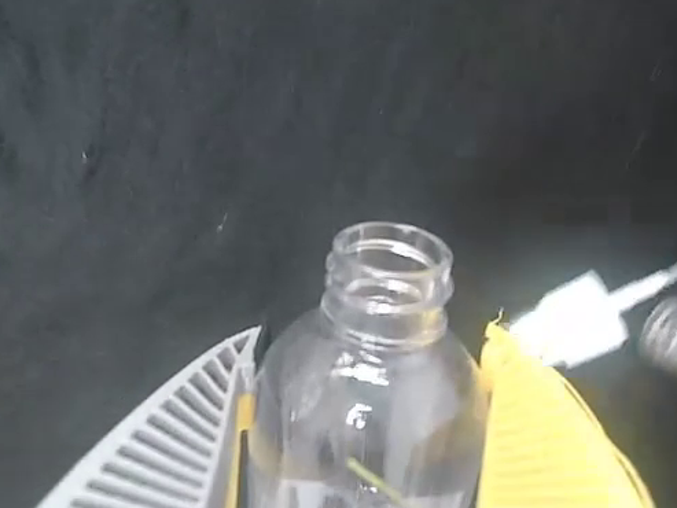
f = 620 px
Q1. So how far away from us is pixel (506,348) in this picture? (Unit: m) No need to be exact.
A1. 0.13 m or so.

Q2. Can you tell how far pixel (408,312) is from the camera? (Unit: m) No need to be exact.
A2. Around 0.11 m.

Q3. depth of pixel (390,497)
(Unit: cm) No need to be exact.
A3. Maybe 11 cm.

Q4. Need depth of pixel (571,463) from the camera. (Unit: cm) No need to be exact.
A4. Around 9 cm.

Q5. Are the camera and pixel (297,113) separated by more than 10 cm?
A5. yes

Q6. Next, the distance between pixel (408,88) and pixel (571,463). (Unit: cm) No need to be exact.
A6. I'd say 12 cm.

